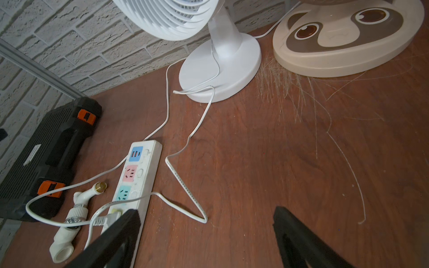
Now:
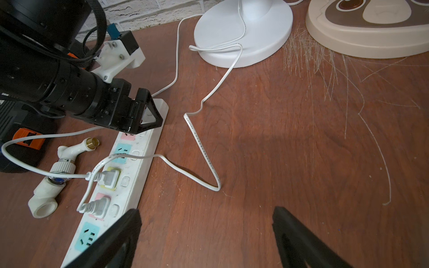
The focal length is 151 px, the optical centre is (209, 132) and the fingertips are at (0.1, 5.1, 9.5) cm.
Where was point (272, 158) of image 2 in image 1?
[252, 185]
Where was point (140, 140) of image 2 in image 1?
[138, 181]
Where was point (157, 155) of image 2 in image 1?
[153, 193]
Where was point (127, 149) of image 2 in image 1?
[127, 191]
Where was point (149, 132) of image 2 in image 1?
[144, 173]
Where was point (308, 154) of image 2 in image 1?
[284, 178]
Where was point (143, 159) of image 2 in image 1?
[140, 199]
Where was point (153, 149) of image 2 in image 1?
[149, 187]
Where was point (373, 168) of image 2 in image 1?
[345, 186]
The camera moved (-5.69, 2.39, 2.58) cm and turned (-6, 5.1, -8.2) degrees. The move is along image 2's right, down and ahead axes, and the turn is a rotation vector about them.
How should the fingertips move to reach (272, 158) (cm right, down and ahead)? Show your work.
In image 1: (252, 185)
Lens distortion: small
Without the rotation = (252, 185) rotated by (6, -5.1, 8.2) degrees = (230, 171)
Parallax in x = 230 - 272 = -42 px
Pixels from centre = 230 - 209 = 21 px
Depth = (focal length · move right - pixels from centre · move ahead) / parallax = (151 · (-5.69) - 21 · 2.58) / (-42) = (-859.19 - 54.18) / (-42) = -913.37 / (-42) = 21.7 cm
Right of the camera ≈ 9.0 cm
Down from the camera ≈ 3.4 cm
Offset = (right, down, depth) - fingertips = (9.0, 3.4, 21.7) - (0.1, 5.1, 9.5) = (8.9, -1.7, 12.2) cm
Between the fingers? no
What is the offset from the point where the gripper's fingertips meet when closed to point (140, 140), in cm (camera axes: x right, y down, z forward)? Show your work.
In image 1: (138, 181)
Lens distortion: small
Without the rotation = (138, 181) rotated by (6, -5.1, 8.2) degrees = (117, 154)
Parallax in x = 117 - 140 = -23 px
Pixels from centre = 117 - 209 = -92 px
Depth = (focal length · move right - pixels from centre · move ahead) / parallax = (151 · (-5.69) - (-92) · 2.58) / (-23) = (-859.19 - (-237.36)) / (-23) = -621.83 / (-23) = 27.0 cm
Right of the camera = (x - centre x) · depth / focal length = (140 - 209) · 27.0 / 151 = -12.3 cm
Down from the camera = (y - centre y) · depth / focal length = (140 - 132) · 27.0 / 151 = 1.4 cm
Offset = (right, down, depth) - fingertips = (-12.3, 1.4, 27.0) - (0.1, 5.1, 9.5) = (-12.4, -3.7, 17.5) cm
Between the fingers? no
